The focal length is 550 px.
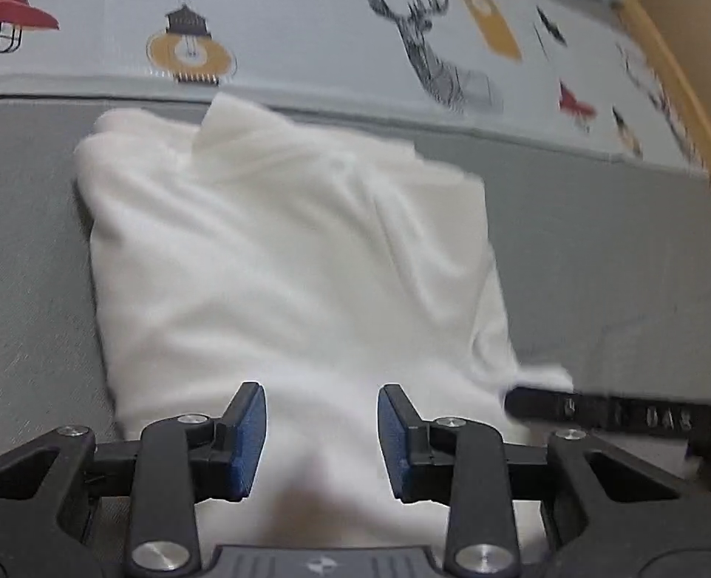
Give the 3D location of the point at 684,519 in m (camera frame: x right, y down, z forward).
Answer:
(0.048, 0.034, 0.065)

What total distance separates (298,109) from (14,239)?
8.60 inches

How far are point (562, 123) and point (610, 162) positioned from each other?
9.0 cm

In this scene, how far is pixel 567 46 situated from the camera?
2.320ft

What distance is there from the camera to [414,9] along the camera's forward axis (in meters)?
0.52

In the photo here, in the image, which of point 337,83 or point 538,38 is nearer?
point 337,83

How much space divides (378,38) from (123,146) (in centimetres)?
30.0

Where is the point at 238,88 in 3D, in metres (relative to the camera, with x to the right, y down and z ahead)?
(-0.080, -0.139, 0.358)

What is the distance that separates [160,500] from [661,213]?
73.7 cm

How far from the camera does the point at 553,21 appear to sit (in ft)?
2.37

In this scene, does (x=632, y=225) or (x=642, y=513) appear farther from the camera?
(x=632, y=225)

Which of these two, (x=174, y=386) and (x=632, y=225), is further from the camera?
(x=632, y=225)

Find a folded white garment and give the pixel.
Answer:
(297, 273)

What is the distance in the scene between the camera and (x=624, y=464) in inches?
3.45

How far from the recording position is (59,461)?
80mm

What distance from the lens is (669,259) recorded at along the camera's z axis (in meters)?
0.62

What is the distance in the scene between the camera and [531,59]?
619 millimetres

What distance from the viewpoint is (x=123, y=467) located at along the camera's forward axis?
8.9cm
